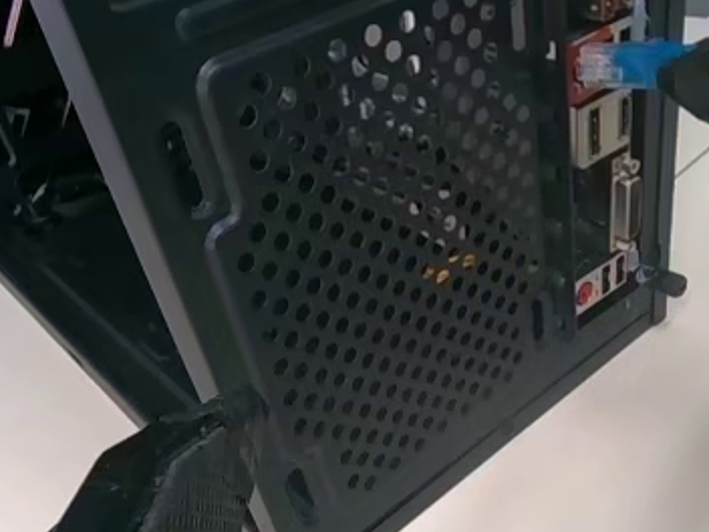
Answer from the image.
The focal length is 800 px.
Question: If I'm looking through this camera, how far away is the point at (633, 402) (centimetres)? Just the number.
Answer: 29.1

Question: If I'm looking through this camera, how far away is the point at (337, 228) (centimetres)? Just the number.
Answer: 20.7

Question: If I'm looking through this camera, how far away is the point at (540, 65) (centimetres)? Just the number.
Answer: 23.0

